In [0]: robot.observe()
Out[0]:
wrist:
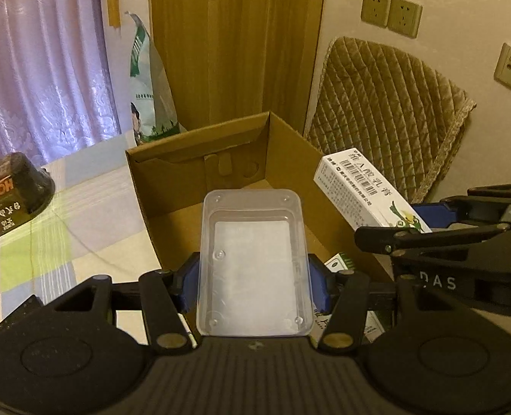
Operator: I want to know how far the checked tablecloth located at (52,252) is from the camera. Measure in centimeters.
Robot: Around 35.1 cm.
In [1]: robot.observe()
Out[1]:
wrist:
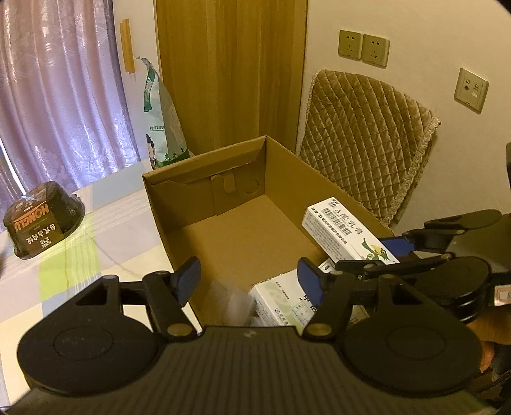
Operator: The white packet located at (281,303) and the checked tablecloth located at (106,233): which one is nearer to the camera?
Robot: The white packet.
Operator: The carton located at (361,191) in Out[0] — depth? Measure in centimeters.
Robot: Around 19.7 cm.
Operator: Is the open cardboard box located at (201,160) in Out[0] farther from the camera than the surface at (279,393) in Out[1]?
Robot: Yes.
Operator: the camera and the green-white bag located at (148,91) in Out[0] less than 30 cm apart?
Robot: No.
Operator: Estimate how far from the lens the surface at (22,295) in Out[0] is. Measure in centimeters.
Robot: Around 29.2 cm.
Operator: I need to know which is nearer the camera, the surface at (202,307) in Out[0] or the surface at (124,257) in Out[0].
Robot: The surface at (202,307) in Out[0].
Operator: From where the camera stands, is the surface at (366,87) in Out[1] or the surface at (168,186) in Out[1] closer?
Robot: The surface at (168,186) in Out[1].
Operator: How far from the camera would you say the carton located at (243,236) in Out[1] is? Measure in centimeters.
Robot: Around 39.7 cm.
